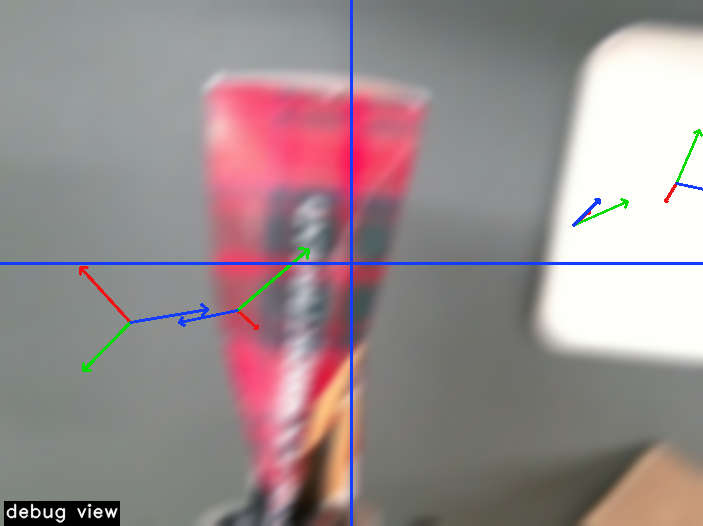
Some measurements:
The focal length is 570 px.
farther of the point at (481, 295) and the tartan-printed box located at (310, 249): point at (481, 295)
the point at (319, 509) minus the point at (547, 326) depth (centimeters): -39.0
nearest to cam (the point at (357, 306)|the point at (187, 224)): point at (357, 306)
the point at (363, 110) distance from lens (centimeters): 10.4
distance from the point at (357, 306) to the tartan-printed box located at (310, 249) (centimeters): 1.5
